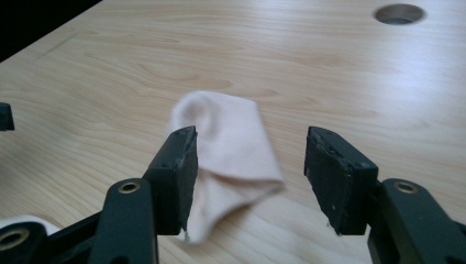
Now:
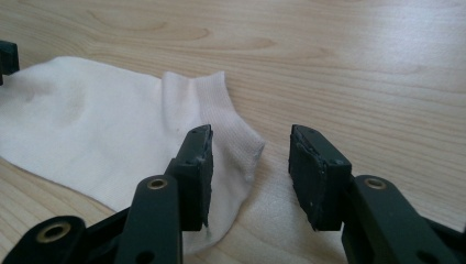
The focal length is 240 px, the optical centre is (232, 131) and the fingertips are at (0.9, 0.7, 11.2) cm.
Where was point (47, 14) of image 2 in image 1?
[108, 65]
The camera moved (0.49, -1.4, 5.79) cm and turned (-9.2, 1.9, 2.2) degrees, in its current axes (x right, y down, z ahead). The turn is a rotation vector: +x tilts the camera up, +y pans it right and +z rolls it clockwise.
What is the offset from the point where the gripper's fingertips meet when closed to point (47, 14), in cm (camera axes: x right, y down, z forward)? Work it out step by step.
Match in image 1: (108, 65)
Lens distortion: small
With the camera's turn undone = (108, 65) rotated by (9.2, -1.9, -2.2) degrees = (87, 25)
Shift in x = 87 − 47 = 40 px
Pixels from centre = 87 − 232 = -145 px
Depth = (focal length × move right − pixels from centre × move ahead) / shift = (240 × 0.49 − (-145) × 5.79) / 40 = (117.6 − (-839.55)) / 40 = 957.15 / 40 = 23.9 cm
Right of the camera ≈ -18.6 cm
Down from the camera ≈ -11.8 cm
From the fingertips = (right, down, depth) − fingertips = (-18.6, -11.8, 23.9) − (0.9, 0.7, 11.2) = (-19.5, -12.5, 12.7) cm
Between the fingers? no
